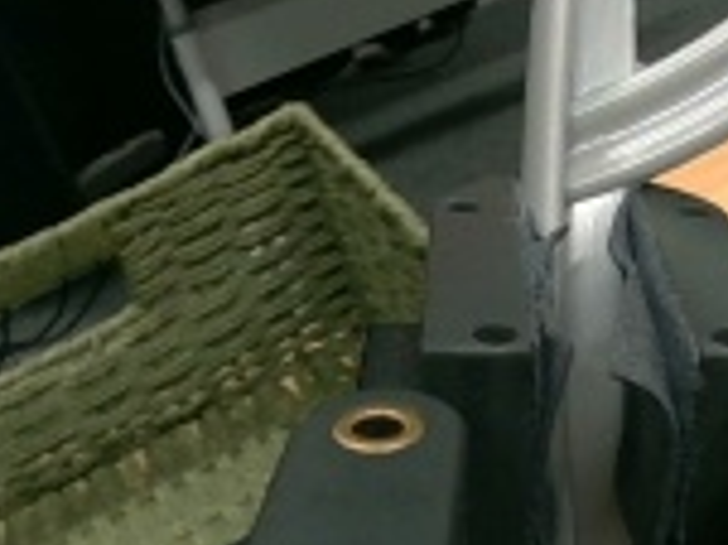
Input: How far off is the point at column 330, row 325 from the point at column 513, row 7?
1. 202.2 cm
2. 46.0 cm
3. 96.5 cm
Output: 1.
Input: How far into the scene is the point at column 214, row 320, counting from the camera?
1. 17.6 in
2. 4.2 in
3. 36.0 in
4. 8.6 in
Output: 1.
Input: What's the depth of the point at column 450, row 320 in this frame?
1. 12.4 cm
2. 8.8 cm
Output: 2.
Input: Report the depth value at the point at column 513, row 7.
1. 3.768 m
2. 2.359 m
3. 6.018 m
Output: 2.
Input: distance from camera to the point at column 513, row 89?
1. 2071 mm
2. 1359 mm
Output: 1.
